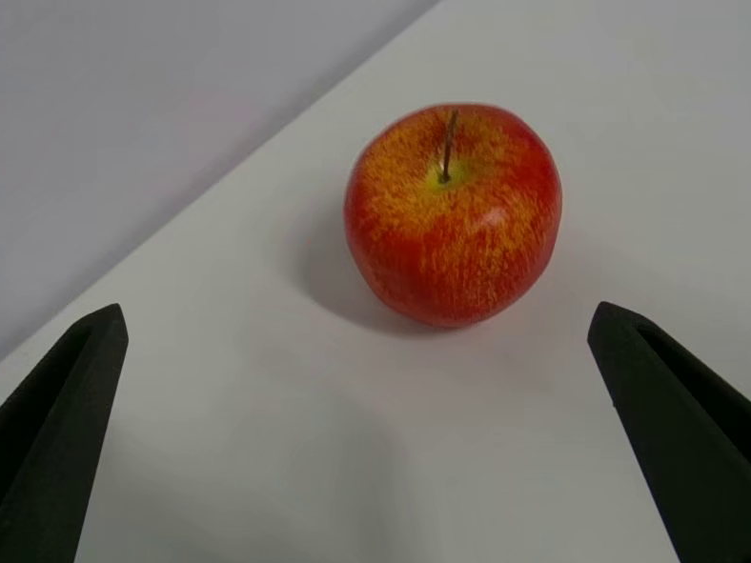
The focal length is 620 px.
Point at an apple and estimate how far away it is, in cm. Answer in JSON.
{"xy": [453, 212], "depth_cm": 20.3}
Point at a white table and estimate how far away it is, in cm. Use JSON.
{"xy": [292, 534], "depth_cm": 22.0}
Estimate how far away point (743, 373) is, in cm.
22.1
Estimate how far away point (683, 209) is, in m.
0.267
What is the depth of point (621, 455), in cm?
21.3
